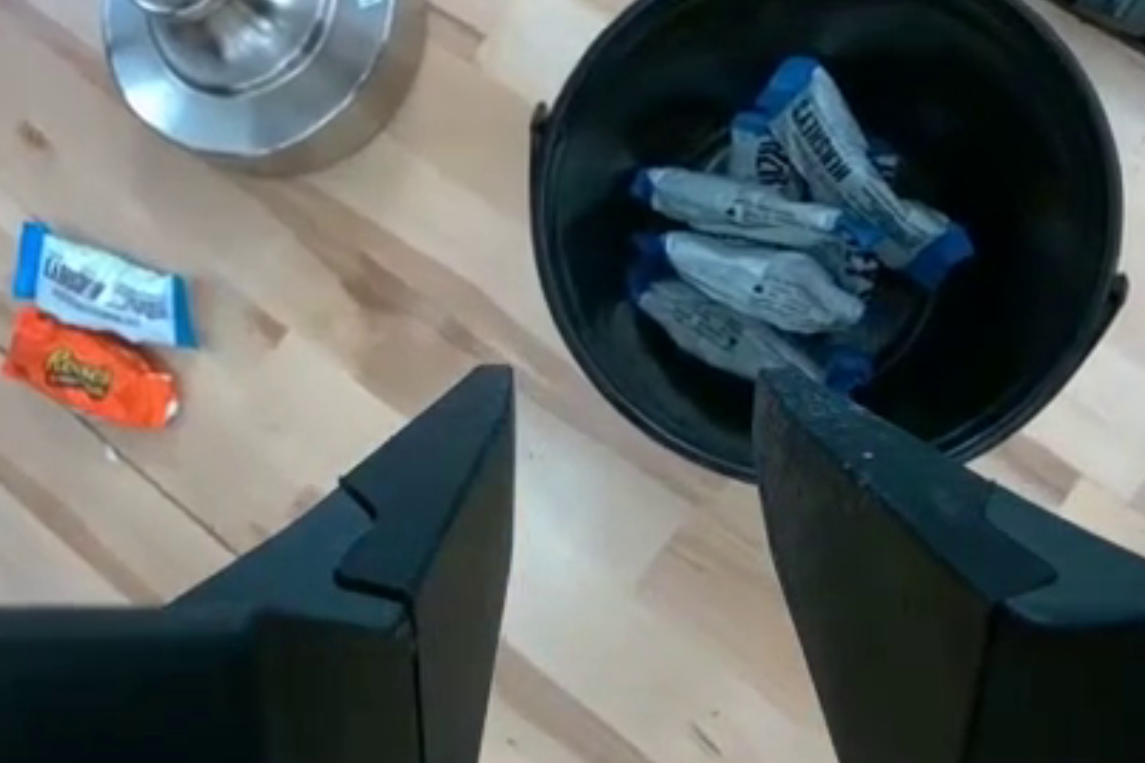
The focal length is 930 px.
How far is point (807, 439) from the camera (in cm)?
8.6
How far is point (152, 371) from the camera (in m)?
0.379
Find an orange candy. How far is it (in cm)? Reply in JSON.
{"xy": [78, 365], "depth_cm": 37.8}
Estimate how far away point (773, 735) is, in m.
0.333
